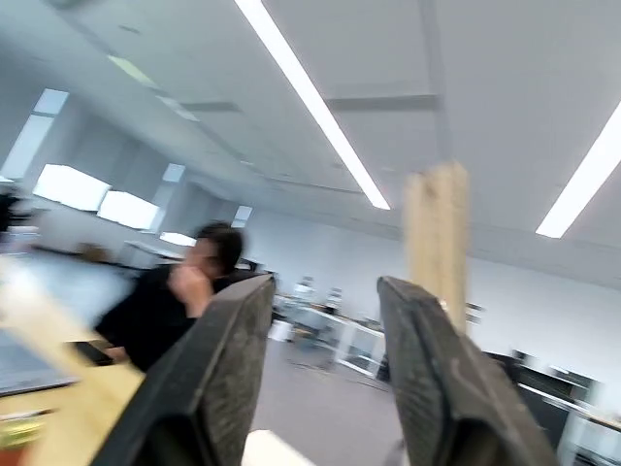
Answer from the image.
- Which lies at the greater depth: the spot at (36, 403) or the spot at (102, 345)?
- The spot at (102, 345).
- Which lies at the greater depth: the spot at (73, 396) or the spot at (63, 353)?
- The spot at (63, 353).
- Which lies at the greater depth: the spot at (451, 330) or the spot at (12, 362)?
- The spot at (12, 362).
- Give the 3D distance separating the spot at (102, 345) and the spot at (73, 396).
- 30.0cm.
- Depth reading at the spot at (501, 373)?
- 6.3cm.
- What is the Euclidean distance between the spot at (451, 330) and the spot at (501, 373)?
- 1.2cm.
